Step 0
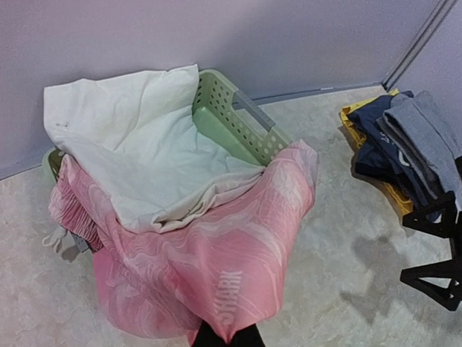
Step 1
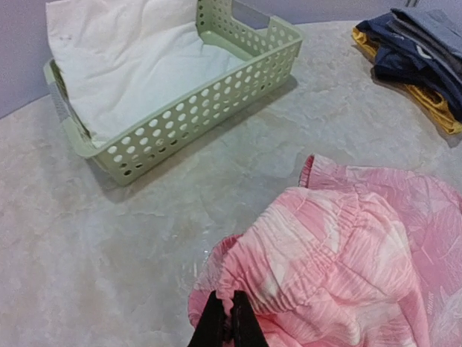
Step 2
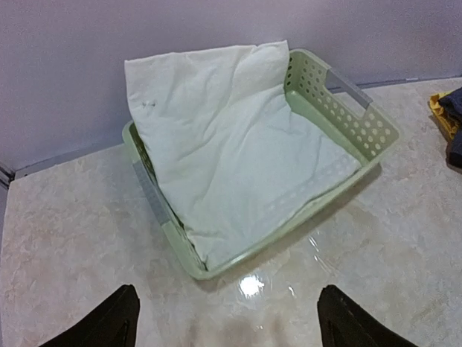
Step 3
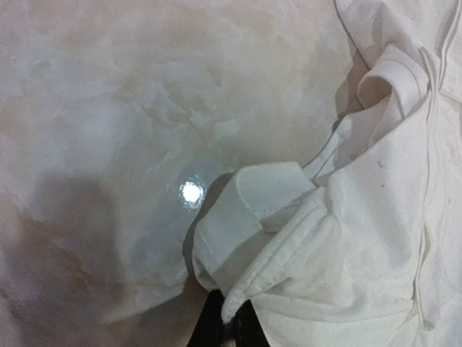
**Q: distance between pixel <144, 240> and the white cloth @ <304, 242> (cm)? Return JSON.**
{"estimate_cm": 6.6}

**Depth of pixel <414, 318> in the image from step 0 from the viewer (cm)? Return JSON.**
{"estimate_cm": 33.1}

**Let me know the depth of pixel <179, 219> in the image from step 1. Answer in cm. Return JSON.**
{"estimate_cm": 25.0}

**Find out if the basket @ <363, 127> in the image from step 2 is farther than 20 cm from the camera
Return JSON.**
{"estimate": true}

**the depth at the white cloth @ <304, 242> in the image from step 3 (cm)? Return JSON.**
{"estimate_cm": 10.4}

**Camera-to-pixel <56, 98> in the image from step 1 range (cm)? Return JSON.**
{"estimate_cm": 22.2}

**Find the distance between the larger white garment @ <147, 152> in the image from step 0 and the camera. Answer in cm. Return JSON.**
{"estimate_cm": 35.4}

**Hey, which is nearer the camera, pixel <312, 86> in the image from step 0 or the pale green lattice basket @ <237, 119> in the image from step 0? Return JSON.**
{"estimate": "pale green lattice basket @ <237, 119> in the image from step 0"}

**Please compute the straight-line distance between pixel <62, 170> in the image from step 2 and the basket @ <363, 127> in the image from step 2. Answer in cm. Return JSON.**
{"estimate_cm": 47.7}

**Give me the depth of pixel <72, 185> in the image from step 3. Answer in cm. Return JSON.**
{"estimate_cm": 8.6}

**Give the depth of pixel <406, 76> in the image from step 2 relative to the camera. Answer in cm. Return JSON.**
{"estimate_cm": 44.9}

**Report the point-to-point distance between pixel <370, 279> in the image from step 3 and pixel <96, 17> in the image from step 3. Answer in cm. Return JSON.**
{"estimate_cm": 19.1}

